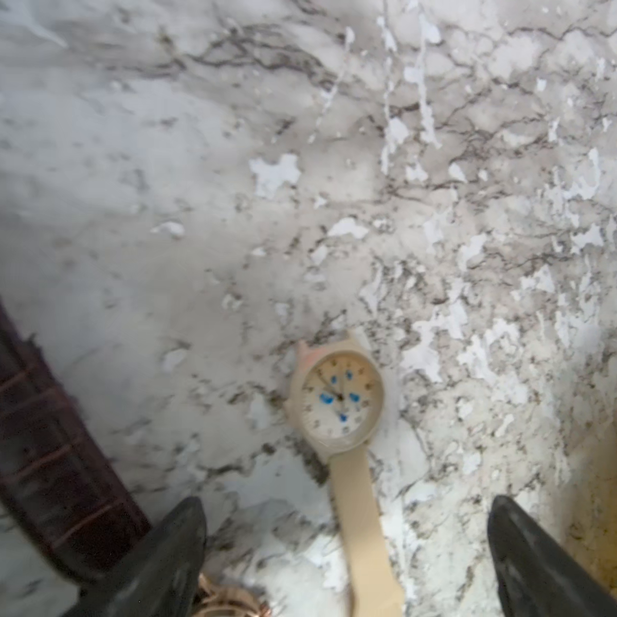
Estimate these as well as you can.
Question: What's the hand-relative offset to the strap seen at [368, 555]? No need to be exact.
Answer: Right by 1 cm, down by 4 cm, forward by 1 cm

